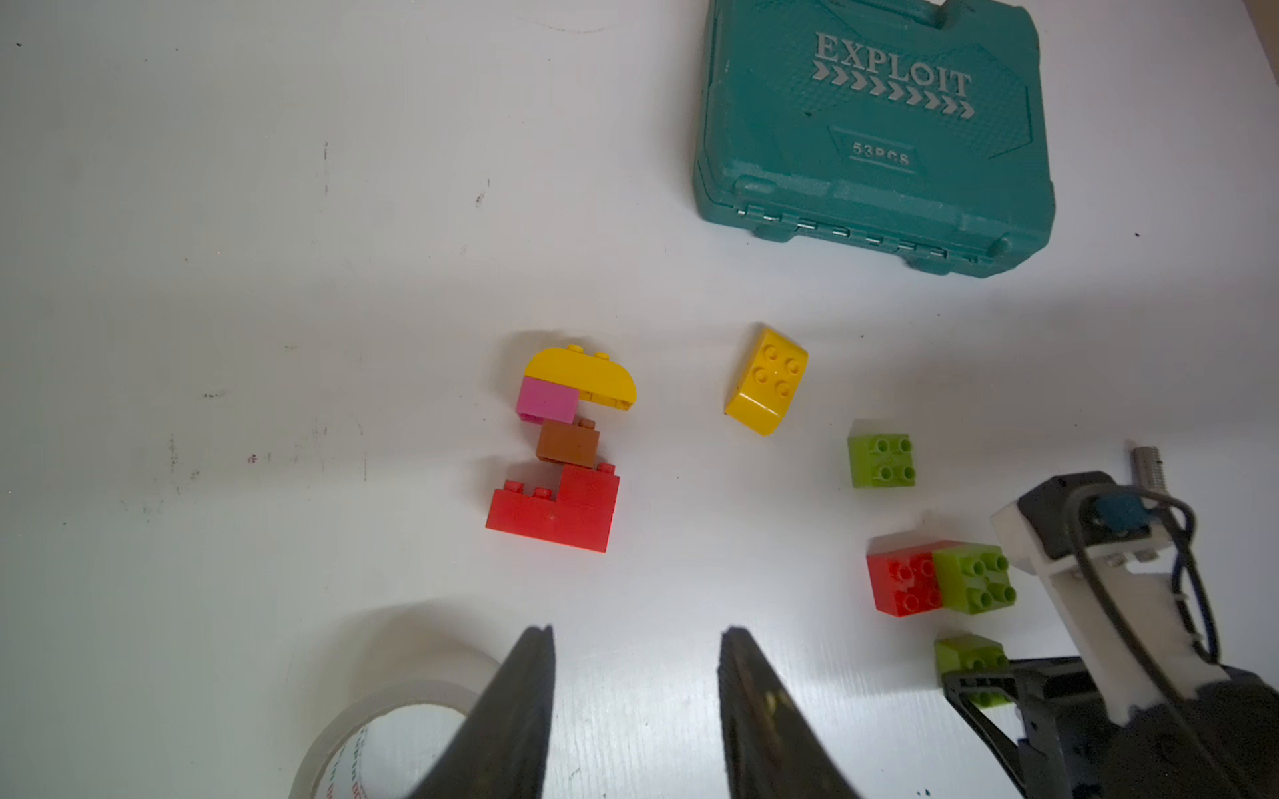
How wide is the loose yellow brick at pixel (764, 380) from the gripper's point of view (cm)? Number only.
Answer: 3.5
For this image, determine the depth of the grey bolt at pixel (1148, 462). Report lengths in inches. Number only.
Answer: 12.8
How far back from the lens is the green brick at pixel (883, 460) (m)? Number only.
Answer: 0.283
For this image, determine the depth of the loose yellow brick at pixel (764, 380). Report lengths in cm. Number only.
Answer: 27.7
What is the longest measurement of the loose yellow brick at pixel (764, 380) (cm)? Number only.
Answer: 5.9
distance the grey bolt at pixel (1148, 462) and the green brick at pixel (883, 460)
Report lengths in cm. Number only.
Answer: 22.0
